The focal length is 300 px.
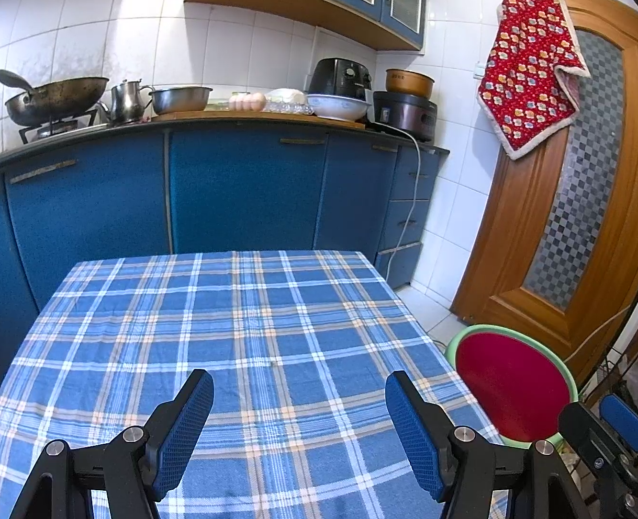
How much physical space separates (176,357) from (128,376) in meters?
0.060

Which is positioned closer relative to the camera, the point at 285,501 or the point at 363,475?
the point at 285,501

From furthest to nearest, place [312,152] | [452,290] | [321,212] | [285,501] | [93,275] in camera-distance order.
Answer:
[452,290]
[321,212]
[312,152]
[93,275]
[285,501]

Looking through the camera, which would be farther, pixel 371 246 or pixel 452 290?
pixel 452 290

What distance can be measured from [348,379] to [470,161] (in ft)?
4.332

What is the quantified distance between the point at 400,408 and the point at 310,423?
7.03 inches

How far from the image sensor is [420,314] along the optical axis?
1.413 meters

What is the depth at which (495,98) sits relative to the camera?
0.900m

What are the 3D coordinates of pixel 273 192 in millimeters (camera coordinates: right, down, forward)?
(-125, -187, 797)

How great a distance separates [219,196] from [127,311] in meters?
0.421

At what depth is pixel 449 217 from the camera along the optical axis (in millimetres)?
1396

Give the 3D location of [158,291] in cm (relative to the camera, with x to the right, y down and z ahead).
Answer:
(-23.8, 4.2, 39.0)

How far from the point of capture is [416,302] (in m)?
1.501

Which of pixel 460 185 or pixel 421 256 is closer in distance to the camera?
pixel 460 185

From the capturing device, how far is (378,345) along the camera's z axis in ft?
1.143

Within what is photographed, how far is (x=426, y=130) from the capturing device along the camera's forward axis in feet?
3.882

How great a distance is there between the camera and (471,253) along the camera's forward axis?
1.344 metres

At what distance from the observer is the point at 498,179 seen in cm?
111.5

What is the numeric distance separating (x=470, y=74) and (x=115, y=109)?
148.4cm

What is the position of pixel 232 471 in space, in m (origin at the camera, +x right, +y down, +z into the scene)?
(-0.068, 0.167, 0.183)

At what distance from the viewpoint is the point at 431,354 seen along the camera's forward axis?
13.45 inches

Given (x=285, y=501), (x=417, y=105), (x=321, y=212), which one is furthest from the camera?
(x=417, y=105)

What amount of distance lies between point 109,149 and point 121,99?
0.439m
